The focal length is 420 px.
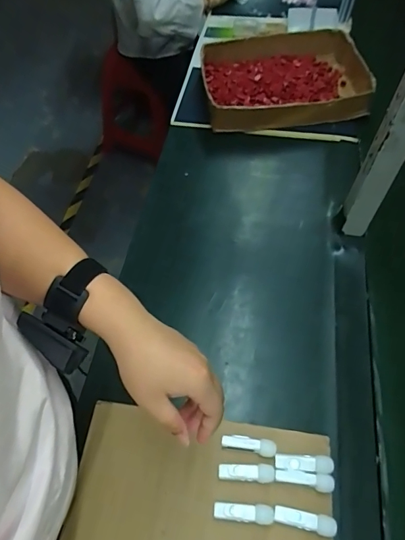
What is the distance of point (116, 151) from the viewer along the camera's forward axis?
1.847 metres

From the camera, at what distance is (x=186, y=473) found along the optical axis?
1.670 ft

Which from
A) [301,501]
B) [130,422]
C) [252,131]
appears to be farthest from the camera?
[252,131]

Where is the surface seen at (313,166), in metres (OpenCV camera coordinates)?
(0.221, -0.207, 0.838)

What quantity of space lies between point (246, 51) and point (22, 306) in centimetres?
84.7

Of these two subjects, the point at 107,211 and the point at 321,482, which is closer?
the point at 321,482

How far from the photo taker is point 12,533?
0.983 ft

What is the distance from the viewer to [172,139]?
92.3cm

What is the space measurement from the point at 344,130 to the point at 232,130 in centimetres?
23.5

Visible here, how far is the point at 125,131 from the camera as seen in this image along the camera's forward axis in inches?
71.55

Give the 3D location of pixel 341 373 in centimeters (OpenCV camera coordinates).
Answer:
(20.1, 14.9, 62.1)

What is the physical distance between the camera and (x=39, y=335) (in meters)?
0.383

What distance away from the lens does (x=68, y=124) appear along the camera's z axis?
2016 millimetres

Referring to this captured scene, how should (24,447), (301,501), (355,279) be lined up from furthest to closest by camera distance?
(355,279)
(301,501)
(24,447)

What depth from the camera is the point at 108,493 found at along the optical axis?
1.671 feet

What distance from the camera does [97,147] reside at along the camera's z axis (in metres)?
1.932

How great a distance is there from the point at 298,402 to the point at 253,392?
0.063m

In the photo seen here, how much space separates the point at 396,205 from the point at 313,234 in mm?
159

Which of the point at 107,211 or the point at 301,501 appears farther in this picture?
the point at 107,211

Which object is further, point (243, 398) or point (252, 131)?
point (252, 131)

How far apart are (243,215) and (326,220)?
0.149m

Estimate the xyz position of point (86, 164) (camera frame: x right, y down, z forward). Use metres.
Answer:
(-0.533, -0.487, 1.880)

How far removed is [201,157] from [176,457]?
58.1 centimetres
